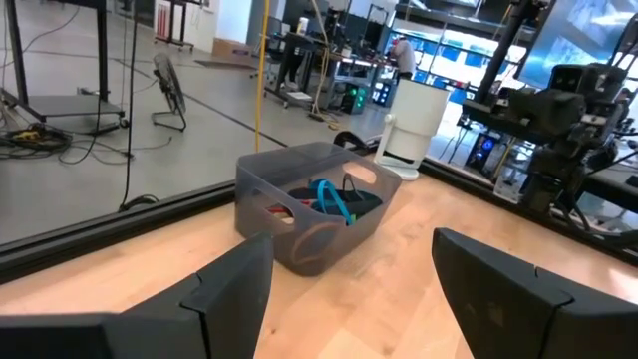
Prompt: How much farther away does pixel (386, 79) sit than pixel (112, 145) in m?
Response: 3.55 metres

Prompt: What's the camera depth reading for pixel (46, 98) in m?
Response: 2.34 metres

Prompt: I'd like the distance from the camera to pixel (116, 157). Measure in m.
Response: 2.13 metres

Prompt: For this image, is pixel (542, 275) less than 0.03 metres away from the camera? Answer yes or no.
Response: no

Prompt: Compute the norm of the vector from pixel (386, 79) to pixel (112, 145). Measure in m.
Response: 4.70 metres

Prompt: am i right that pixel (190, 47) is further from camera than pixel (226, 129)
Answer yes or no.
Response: yes

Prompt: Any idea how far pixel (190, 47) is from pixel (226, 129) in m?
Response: 4.25 metres

